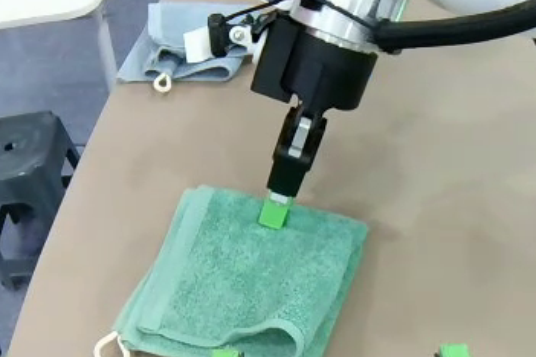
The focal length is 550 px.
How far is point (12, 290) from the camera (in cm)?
148.3
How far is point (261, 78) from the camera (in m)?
0.433
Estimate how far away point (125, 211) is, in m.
0.531
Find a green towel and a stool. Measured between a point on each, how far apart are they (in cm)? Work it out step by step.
Green towel: pixel (248, 287), depth ≈ 47.7 cm
Stool: pixel (14, 176), depth ≈ 121.6 cm
Offset across the image ≈ 75.4 cm
Depth offset = 121.6 - 47.7 = 73.9 cm
Distance = √(offset across the image² + depth offset²) = √(75.4² + 73.9²) = 105.6 cm
